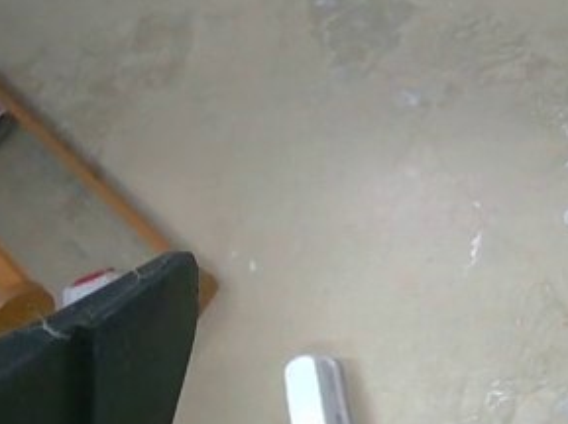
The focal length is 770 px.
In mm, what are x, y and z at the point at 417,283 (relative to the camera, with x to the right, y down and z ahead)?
(98, 52, 558)

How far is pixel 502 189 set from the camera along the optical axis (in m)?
0.540

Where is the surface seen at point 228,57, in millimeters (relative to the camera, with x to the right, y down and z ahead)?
(-47, -139, 712)

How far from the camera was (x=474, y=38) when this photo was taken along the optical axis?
583 mm

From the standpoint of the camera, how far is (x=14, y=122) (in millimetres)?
834

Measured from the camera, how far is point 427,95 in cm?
59.2

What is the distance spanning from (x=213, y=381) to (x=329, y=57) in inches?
10.99

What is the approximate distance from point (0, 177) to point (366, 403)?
0.462 meters

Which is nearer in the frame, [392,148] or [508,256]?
[508,256]

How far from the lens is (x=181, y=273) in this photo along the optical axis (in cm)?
14.7

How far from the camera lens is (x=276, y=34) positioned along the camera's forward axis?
2.261 feet

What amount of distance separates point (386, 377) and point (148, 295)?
1.464ft

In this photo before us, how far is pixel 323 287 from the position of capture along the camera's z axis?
0.600 metres

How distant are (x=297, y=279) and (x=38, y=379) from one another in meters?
0.518

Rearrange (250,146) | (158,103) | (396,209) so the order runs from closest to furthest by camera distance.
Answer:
(396,209) < (250,146) < (158,103)

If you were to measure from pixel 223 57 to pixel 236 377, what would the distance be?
0.934 ft

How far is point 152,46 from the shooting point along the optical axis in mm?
766

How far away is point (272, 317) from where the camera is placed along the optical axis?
618 mm

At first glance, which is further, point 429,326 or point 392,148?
point 392,148

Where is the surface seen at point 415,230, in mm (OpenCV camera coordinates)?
(98, 14, 569)

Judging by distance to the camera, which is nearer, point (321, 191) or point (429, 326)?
point (429, 326)

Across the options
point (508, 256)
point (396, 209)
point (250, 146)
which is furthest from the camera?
point (250, 146)

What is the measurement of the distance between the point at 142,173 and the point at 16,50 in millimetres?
250
